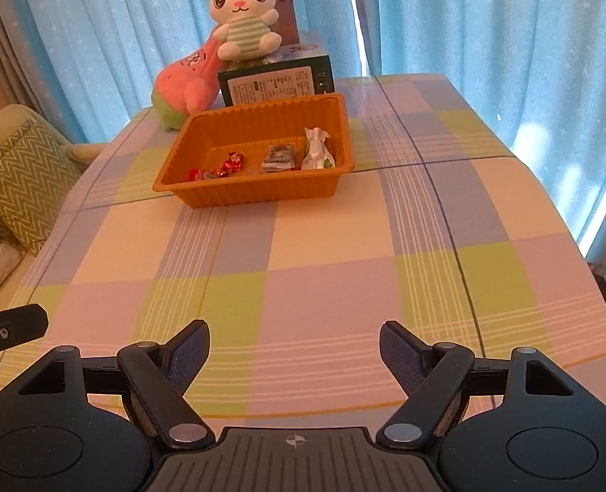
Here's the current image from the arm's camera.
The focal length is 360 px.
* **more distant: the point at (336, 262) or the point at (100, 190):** the point at (100, 190)
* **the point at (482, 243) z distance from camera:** 0.40 m
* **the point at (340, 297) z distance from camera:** 0.38 m
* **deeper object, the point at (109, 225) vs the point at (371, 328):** the point at (109, 225)
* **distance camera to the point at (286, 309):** 0.38 m
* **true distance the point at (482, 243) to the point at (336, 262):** 0.18 m
